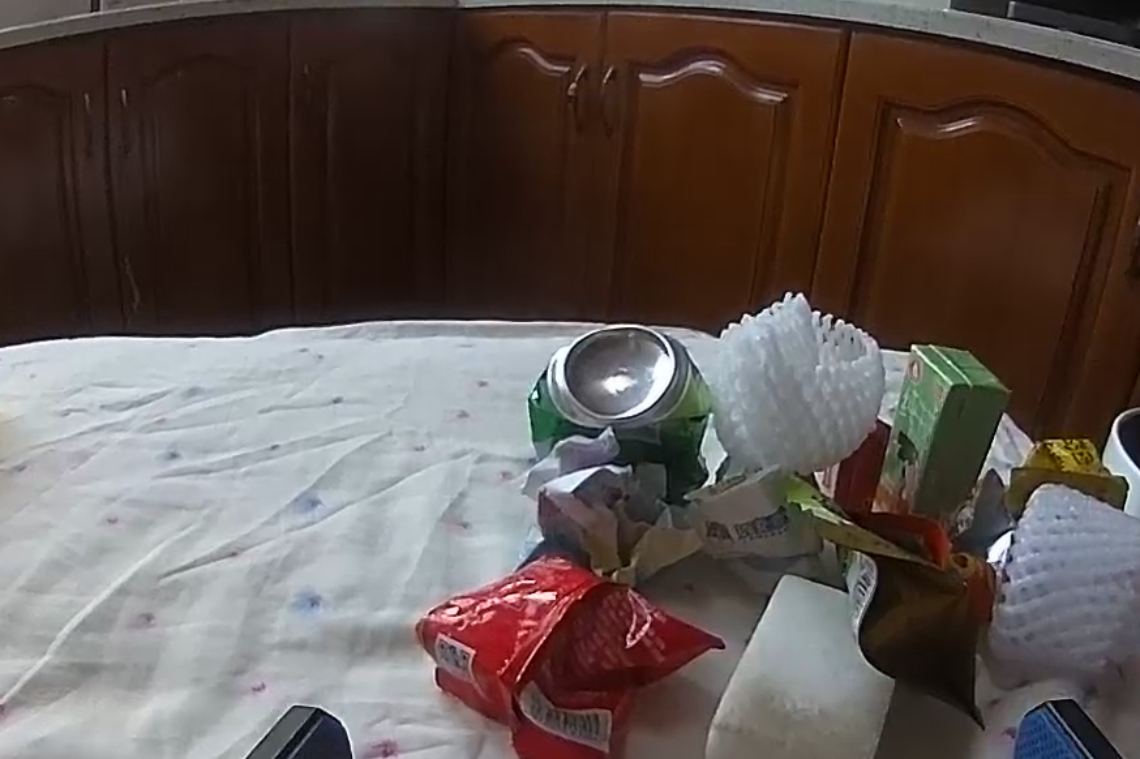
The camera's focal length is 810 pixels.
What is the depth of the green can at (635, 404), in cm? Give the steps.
Real span ≈ 7.0 cm
Edge pixels: (543, 372), (706, 430)
Apparent span = √((706 − 543)² + (430 − 372)²) = 173 px
Distance = focal length × real span ÷ apparent span = 810 × 7.0 ÷ 173 = 32.8 cm
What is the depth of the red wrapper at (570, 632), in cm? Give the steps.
Real span ≈ 5.4 cm
Edge pixels: (507, 723), (606, 581)
Apparent span = √((606 − 507)² + (723 − 581)²) = 173 px
Distance = focal length × real span ÷ apparent span = 810 × 5.4 ÷ 173 = 25.3 cm
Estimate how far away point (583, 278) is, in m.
1.381
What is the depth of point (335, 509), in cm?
34.2
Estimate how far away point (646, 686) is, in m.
0.265
